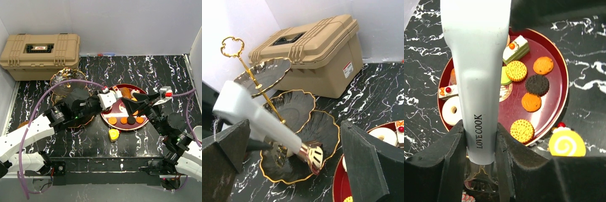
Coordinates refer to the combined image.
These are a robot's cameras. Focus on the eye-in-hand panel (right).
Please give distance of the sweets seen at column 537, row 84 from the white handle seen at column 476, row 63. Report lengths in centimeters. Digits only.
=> 33.7
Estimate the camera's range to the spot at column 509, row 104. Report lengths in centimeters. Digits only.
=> 41.0
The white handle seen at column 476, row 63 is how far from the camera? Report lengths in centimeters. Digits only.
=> 7.3
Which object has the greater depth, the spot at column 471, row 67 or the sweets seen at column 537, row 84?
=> sweets seen at column 537, row 84
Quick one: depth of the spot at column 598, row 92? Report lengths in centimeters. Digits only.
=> 37.6
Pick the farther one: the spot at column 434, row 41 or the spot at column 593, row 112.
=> spot at column 434, row 41
